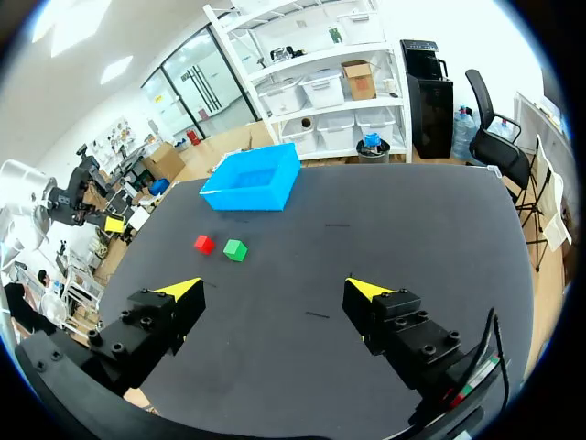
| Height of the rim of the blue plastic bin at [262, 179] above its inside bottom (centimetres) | 7 |
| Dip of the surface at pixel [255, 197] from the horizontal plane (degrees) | 88 |
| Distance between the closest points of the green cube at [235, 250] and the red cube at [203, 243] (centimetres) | 6 |
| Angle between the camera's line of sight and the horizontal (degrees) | 46 |
